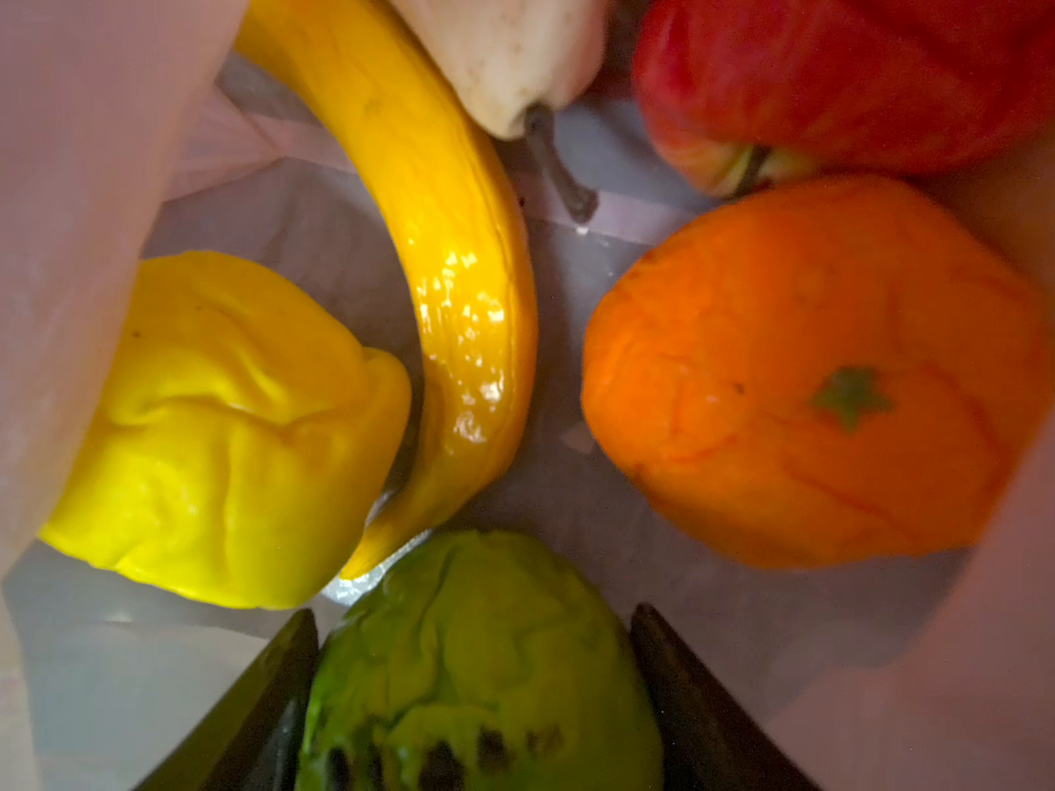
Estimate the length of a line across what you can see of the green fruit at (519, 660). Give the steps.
Real size ≈ 5.3 cm
Opposite edges: (320, 660), (634, 660)
Size in the image = 634 - 320 = 314 px
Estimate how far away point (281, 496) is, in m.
0.077
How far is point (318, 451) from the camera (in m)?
0.081
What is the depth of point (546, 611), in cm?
7.3
